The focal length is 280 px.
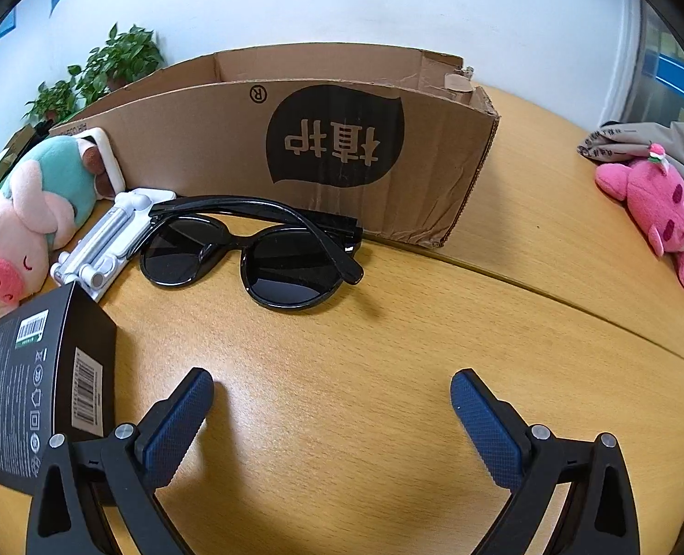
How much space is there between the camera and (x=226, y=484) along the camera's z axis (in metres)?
0.090

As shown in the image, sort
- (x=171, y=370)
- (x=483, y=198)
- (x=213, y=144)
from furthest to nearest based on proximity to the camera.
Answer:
(x=483, y=198) > (x=213, y=144) > (x=171, y=370)

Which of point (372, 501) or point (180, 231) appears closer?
point (372, 501)

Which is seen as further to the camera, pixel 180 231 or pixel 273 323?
pixel 180 231

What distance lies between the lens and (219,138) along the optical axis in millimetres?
143

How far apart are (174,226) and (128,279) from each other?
0.164 feet

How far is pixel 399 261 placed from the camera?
0.546 ft

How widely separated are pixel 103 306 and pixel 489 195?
31.2 cm

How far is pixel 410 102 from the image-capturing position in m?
0.102

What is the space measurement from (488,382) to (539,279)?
0.092 metres

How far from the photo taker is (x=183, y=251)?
0.161 metres

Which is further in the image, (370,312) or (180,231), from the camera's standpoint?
(180,231)

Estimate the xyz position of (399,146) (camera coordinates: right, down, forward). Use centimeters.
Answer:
(2.7, -6.1, 12.2)

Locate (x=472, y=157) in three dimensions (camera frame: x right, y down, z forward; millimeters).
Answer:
(60, -56, 113)

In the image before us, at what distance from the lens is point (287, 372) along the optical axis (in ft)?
0.408

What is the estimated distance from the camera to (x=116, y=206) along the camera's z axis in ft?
0.545

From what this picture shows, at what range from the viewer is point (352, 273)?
135mm

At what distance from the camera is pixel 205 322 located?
13.8cm

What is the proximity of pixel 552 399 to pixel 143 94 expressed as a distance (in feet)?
1.461

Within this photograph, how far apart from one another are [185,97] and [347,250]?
0.442 feet

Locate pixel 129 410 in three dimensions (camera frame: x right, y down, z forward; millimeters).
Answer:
(-109, 68, 104)

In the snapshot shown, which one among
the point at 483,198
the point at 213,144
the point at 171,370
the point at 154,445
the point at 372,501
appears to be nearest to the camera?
the point at 154,445

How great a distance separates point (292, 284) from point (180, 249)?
8.2 cm
